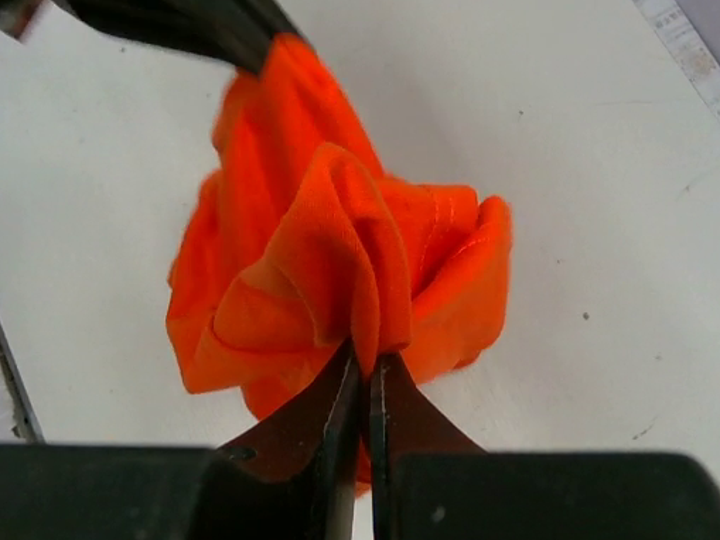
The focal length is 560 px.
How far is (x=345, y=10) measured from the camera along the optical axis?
582 mm

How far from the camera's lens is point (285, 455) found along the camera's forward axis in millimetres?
74

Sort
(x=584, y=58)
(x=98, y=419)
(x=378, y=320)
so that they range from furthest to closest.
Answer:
1. (x=584, y=58)
2. (x=98, y=419)
3. (x=378, y=320)

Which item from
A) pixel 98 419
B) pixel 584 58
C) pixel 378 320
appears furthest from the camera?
pixel 584 58

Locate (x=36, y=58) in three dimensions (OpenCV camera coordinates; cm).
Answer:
(-33.2, -21.7, 59.3)

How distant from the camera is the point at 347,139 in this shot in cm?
19.5

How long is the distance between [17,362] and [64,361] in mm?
43

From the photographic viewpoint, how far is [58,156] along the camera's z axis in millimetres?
565

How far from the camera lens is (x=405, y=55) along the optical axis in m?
0.565

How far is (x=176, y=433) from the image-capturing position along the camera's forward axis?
0.493 metres

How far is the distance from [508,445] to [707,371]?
0.632 ft

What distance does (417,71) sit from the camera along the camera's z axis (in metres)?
0.560

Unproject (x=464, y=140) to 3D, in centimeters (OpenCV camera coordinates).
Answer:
(10.3, -12.6, 53.9)

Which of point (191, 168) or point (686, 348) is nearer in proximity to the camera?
point (686, 348)

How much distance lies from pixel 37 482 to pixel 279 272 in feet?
0.359

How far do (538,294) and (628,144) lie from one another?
178mm

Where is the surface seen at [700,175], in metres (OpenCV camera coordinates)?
(0.329, -0.091, 0.515)

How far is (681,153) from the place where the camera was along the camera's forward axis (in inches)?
20.53

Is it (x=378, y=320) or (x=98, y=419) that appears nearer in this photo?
(x=378, y=320)

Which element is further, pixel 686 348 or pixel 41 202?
pixel 41 202

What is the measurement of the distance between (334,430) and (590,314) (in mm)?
459

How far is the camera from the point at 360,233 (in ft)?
0.431

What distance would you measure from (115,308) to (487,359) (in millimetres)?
345
